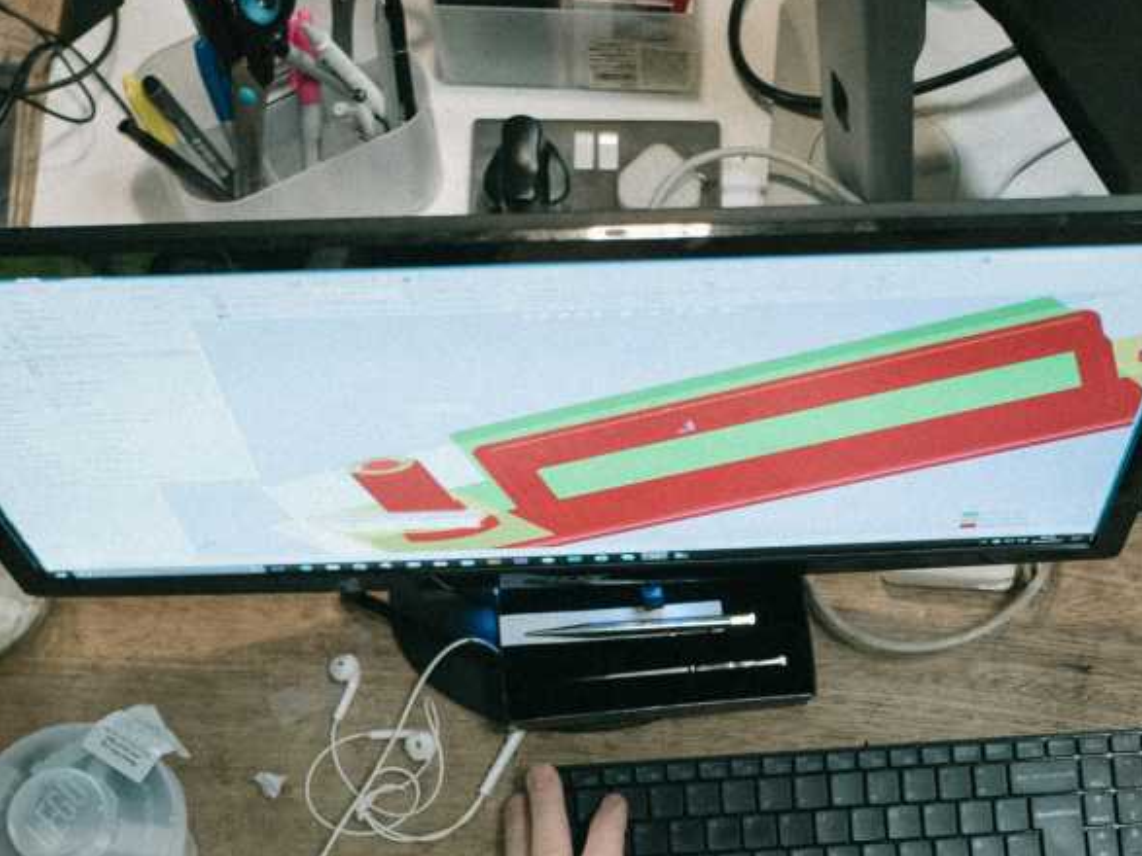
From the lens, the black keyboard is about 39.2 inches away.
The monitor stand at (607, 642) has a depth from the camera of 40.6 inches.
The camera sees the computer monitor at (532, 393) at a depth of 32.6 inches.
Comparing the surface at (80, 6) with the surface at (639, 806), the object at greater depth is the surface at (80, 6).
